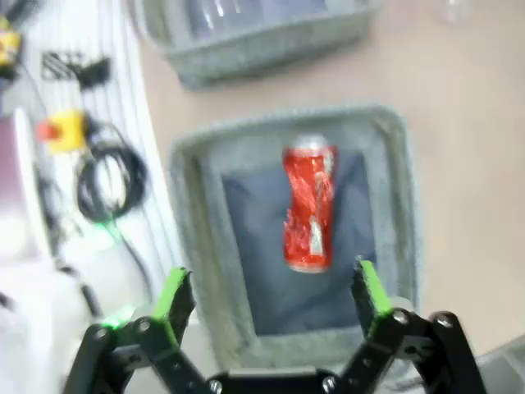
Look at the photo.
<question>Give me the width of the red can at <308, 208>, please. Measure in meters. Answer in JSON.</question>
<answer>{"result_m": 0.044}</answer>
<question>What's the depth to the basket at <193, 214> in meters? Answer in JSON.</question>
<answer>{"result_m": 0.294}</answer>
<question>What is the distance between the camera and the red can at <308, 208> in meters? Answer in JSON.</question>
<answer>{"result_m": 0.290}</answer>
